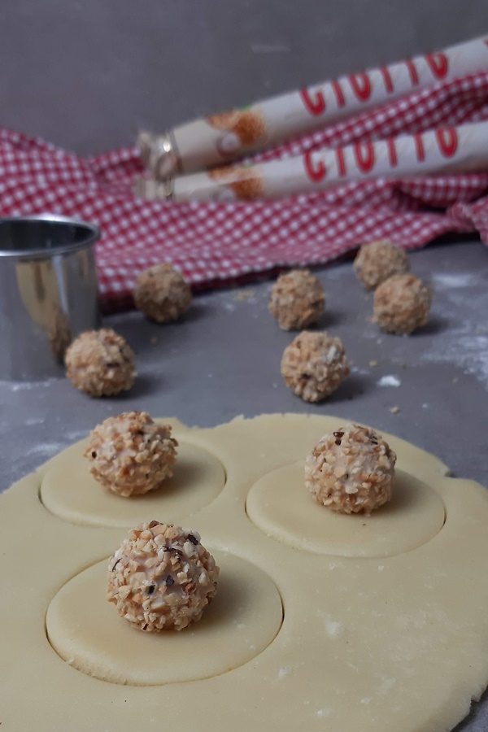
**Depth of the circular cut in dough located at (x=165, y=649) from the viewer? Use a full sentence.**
Seen from the camera, the circular cut in dough located at (x=165, y=649) lies at a depth of 25.3 cm.

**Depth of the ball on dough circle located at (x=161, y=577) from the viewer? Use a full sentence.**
Seen from the camera, the ball on dough circle located at (x=161, y=577) lies at a depth of 25.4 cm.

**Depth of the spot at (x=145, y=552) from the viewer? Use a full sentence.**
Seen from the camera, the spot at (x=145, y=552) lies at a depth of 25.6 cm.

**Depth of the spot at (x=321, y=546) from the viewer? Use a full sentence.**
Seen from the camera, the spot at (x=321, y=546) lies at a depth of 28.3 cm.

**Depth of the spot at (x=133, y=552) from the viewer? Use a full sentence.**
Seen from the camera, the spot at (x=133, y=552) lies at a depth of 25.7 cm.

